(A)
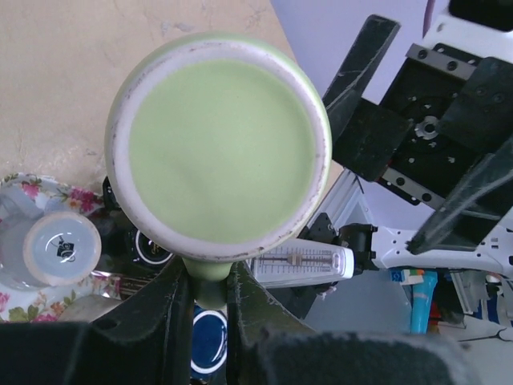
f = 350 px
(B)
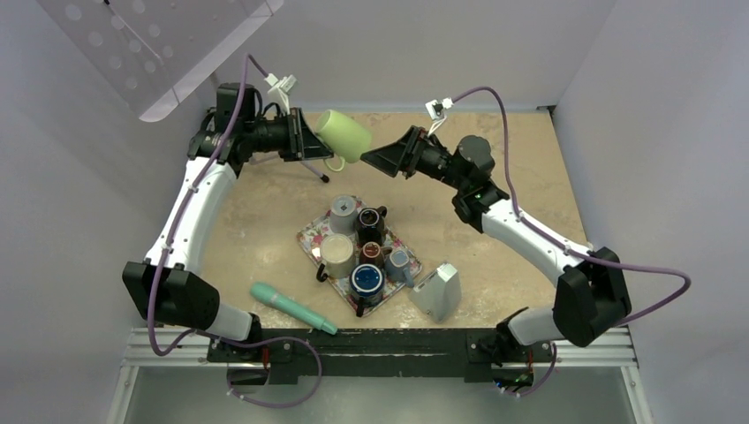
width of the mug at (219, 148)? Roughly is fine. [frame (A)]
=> 6 centimetres
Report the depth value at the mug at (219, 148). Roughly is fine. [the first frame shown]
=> 9 centimetres
